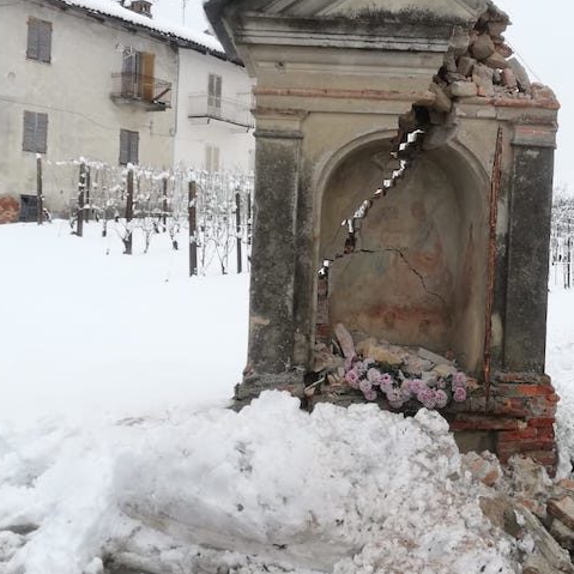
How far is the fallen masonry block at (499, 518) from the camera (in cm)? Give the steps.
Endpoints: (481, 497), (517, 538)
True span ≈ 32.9 cm
Span in pixels = √((517 − 481)² + (538 − 497)²) = 55 px
Focal length ≈ 720 px
Depth = focal length × true span / span in pixels = 720 × 32.9 / 55 = 430.7 cm
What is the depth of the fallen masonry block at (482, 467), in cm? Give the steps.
Endpoints: (466, 468), (501, 468)
True span ≈ 25.2 cm
Span in pixels = 501 − 466 = 35 px
Depth = focal length × true span / span in pixels = 720 × 25.2 / 35 = 518.4 cm
